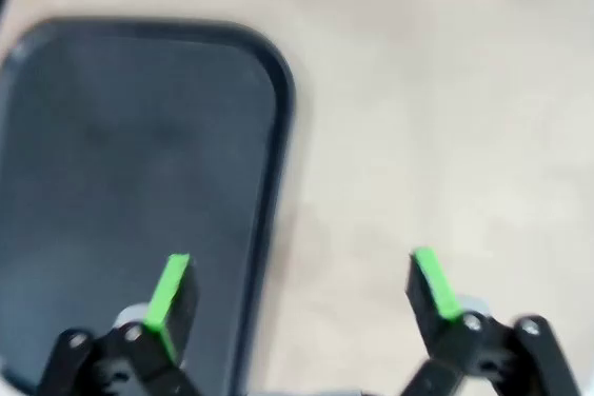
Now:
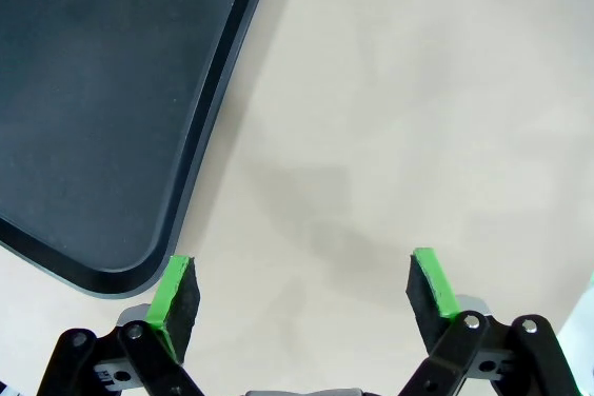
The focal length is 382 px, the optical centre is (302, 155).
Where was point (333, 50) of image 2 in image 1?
[339, 266]
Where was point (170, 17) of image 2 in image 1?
[201, 260]
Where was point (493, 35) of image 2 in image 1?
[471, 214]
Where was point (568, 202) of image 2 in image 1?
[563, 318]
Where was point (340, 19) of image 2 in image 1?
[340, 240]
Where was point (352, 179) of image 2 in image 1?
[374, 358]
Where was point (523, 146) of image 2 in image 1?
[513, 293]
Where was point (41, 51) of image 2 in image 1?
[94, 288]
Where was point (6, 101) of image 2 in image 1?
[71, 326]
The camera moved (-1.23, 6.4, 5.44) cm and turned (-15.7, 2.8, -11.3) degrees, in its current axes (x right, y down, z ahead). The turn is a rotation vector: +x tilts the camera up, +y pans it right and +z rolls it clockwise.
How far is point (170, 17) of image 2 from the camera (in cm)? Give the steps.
Same point in image 1: (201, 260)
Lens distortion: too large to triangulate
Depth: about 19.5 cm
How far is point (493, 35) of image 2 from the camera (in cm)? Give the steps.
Same point in image 1: (471, 214)
Lens distortion: too large to triangulate
Depth: about 19.8 cm
